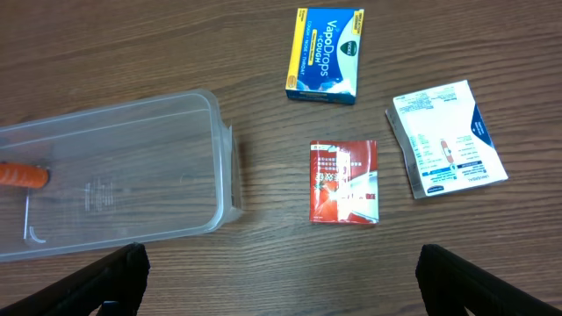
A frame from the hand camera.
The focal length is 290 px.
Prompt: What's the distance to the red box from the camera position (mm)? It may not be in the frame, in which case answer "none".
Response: 297

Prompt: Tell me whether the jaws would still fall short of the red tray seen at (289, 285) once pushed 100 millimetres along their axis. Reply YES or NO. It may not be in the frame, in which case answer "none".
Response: none

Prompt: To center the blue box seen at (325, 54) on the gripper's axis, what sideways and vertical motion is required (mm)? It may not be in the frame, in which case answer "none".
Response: right: 53 and up: 42

